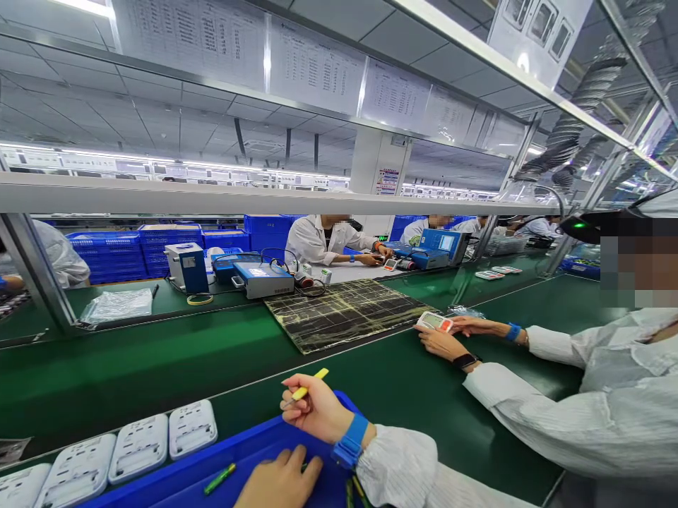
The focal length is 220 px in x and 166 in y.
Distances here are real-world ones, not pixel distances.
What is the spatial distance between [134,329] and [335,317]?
68.0cm

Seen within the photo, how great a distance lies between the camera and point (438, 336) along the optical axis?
62.5 cm

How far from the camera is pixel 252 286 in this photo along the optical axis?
74.7cm

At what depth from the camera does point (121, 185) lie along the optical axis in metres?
0.234

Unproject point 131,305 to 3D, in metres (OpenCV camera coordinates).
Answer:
(-0.699, 0.232, 0.645)

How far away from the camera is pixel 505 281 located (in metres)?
1.537

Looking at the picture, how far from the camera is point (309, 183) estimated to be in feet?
14.435

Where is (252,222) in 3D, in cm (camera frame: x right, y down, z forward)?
(-112.1, -53.7, 273.7)

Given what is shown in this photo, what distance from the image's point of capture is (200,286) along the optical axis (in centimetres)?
81.8

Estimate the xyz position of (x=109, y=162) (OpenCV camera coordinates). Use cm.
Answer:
(-351.0, -186.1, 288.9)

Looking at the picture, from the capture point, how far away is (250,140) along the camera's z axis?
4792 millimetres

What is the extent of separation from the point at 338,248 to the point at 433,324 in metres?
0.859

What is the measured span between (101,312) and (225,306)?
0.368 metres

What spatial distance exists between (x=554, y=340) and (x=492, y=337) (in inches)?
5.08

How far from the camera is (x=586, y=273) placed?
1.975 metres

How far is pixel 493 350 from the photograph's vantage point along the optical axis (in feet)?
2.398

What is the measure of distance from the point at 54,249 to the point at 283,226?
7.882 ft
